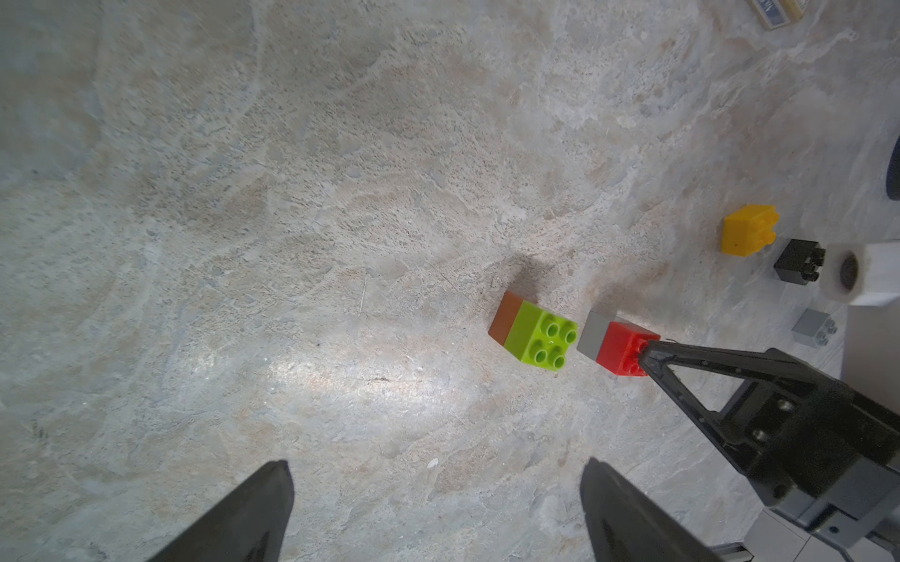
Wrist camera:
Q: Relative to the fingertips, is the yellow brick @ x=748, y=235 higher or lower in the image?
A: Higher.
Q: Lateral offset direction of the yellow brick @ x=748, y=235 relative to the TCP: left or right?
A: Right.
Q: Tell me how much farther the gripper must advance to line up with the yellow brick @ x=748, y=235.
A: About 7.5 inches.
